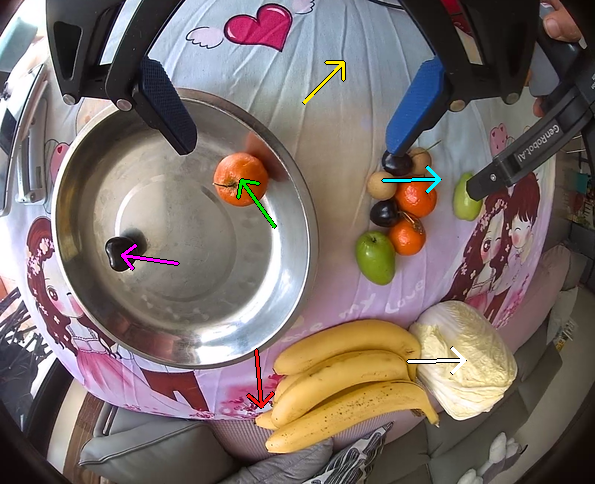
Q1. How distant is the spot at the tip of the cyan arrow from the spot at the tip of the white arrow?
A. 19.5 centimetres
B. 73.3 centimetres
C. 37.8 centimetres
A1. A. 19.5 centimetres

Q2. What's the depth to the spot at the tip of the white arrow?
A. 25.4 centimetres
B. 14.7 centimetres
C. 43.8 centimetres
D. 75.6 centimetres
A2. B. 14.7 centimetres

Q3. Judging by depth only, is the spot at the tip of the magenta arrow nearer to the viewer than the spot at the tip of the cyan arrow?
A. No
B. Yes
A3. B. Yes

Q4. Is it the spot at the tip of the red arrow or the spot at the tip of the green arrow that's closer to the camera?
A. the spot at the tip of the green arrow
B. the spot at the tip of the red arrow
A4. A. the spot at the tip of the green arrow

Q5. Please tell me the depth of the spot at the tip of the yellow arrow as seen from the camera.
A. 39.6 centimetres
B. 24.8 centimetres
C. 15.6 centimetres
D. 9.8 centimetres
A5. C. 15.6 centimetres

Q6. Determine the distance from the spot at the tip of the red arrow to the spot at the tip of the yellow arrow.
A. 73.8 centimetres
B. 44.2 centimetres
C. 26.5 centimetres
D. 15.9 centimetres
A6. B. 44.2 centimetres

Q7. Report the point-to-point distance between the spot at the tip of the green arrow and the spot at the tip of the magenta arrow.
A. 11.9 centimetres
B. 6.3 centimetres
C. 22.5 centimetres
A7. A. 11.9 centimetres

